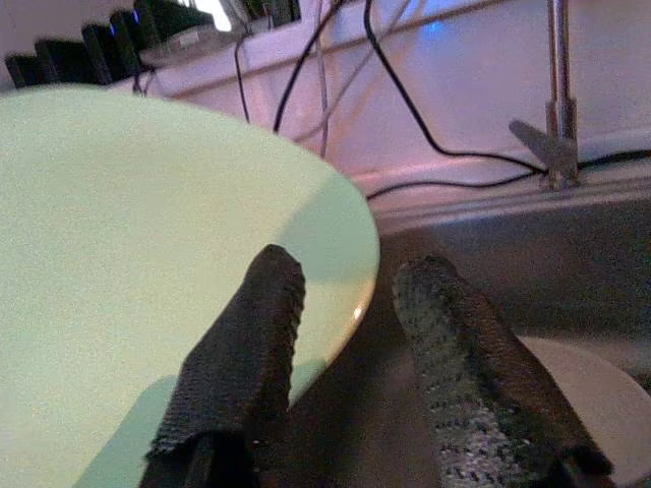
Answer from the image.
Query: When you look at this photo, can you tell me which of the two, pixel x=444, y=239 or pixel x=309, y=108, is positioned farther away from the camera that took it? Use a full sentence.
Result: Seen from the camera, of pixel x=444, y=239 and pixel x=309, y=108 the further one is pixel x=309, y=108.
Query: When you look at this photo, can you tell me which of the two, pixel x=463, y=391 or pixel x=497, y=92, is positioned farther away from the camera that took it? Use a full sentence.
Result: Seen from the camera, of pixel x=463, y=391 and pixel x=497, y=92 the further one is pixel x=497, y=92.
Query: does pixel x=491, y=80 sit further than 1000mm away from the lens
Answer yes or no.
Result: no
Query: Tell me if pixel x=366, y=25 is beyond 200mm from the camera. Answer yes or no.
Result: yes
